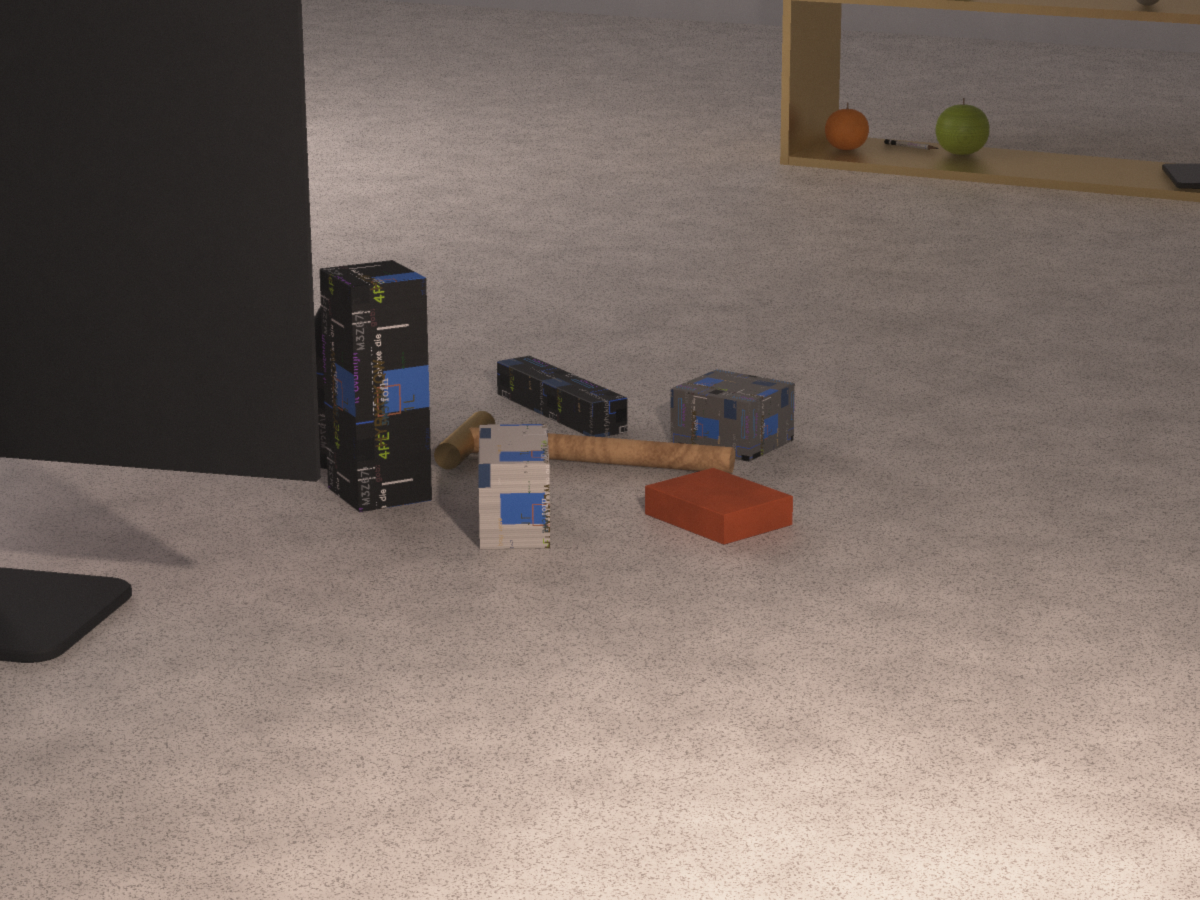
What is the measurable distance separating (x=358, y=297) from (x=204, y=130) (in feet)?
1.254

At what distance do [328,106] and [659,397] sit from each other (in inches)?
74.57

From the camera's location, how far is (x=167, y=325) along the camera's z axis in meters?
1.881

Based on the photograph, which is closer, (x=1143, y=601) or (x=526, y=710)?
(x=526, y=710)

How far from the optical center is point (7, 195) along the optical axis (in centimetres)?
188.2

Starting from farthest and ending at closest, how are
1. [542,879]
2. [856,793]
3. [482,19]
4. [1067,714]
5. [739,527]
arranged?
[482,19] → [739,527] → [1067,714] → [856,793] → [542,879]

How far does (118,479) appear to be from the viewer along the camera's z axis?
92.08 inches

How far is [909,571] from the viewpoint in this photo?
6.863 feet

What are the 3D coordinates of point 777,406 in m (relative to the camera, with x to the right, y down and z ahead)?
(0.172, -0.042, 2.408)

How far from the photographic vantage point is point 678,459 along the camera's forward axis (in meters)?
2.344

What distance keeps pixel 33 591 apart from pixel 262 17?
53.7 centimetres

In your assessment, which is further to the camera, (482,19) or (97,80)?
(482,19)

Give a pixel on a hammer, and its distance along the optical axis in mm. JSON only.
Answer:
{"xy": [594, 450], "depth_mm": 2365}

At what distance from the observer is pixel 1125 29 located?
4934mm

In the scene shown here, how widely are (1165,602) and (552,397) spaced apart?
2.386 ft

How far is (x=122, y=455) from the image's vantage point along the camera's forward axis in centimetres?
192.3

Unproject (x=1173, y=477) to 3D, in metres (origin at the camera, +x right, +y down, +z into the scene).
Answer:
(0.539, 0.026, 2.331)

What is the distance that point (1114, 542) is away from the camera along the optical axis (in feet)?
7.082
